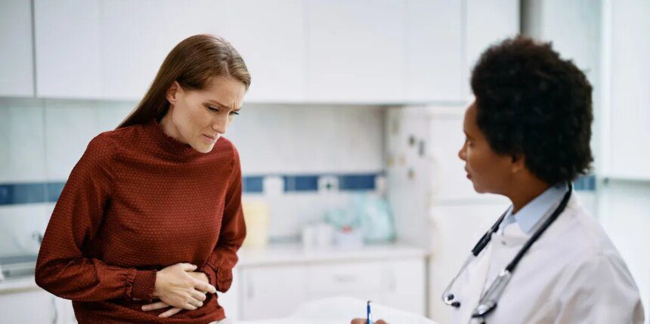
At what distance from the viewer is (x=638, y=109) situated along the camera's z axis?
3.37 m

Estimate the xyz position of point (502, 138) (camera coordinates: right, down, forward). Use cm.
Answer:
(34, -5, 111)

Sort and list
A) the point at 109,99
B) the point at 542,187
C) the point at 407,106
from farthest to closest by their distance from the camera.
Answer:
the point at 407,106 → the point at 109,99 → the point at 542,187

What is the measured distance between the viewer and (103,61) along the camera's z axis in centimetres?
287

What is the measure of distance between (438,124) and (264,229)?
1187 millimetres

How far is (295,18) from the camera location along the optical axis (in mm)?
3172

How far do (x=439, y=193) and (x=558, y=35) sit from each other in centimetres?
132

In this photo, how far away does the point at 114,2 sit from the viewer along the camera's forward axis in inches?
113

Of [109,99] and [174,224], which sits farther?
[109,99]

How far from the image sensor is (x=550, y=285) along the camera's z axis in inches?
42.3

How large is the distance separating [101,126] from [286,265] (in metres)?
1.25

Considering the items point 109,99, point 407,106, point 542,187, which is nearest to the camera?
point 542,187

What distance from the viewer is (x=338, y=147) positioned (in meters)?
3.72

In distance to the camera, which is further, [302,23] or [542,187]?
[302,23]

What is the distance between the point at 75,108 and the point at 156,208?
1.85 m

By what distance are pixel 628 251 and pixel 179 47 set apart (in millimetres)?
3104

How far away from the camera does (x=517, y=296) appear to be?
1120 mm

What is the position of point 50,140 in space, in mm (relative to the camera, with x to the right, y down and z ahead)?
(-1441, -115, 3020)

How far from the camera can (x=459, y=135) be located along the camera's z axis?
130 inches

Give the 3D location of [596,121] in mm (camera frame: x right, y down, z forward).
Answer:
(1712, -252, 3627)

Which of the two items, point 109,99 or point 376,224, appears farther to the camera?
point 376,224

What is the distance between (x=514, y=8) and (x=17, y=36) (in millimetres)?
2793

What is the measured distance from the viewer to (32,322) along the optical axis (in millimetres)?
2641
